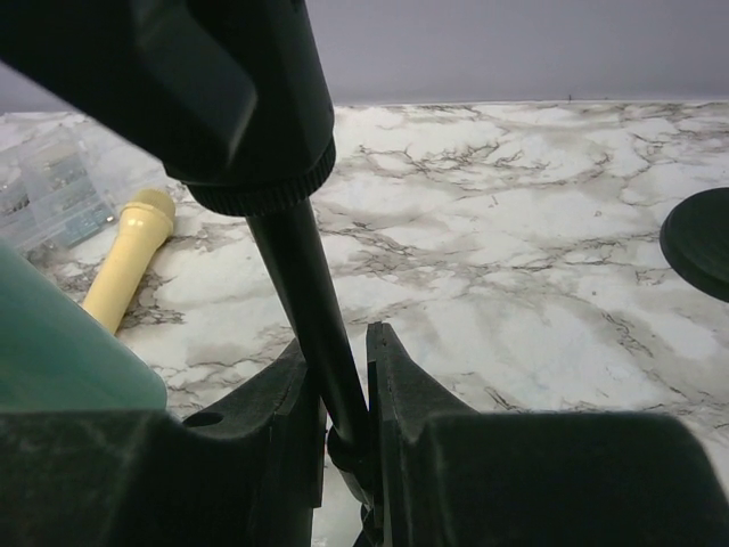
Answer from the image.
Input: Tell me the distance between the yellow microphone at <125, 258> and the spot at pixel <272, 328>. Reply in plain English.
Output: The 3D distance between the yellow microphone at <125, 258> and the spot at pixel <272, 328> comes to 0.156 meters.
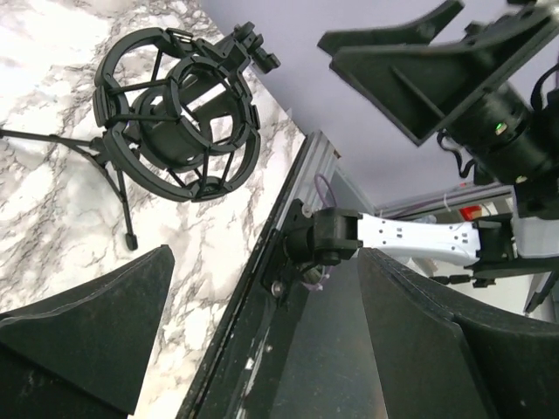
Input: Tell me the distance between the round cage at <179, 131> and the spot at pixel <393, 293>. Reply in plain English.
Output: The 3D distance between the round cage at <179, 131> and the spot at pixel <393, 293> comes to 0.122 meters.
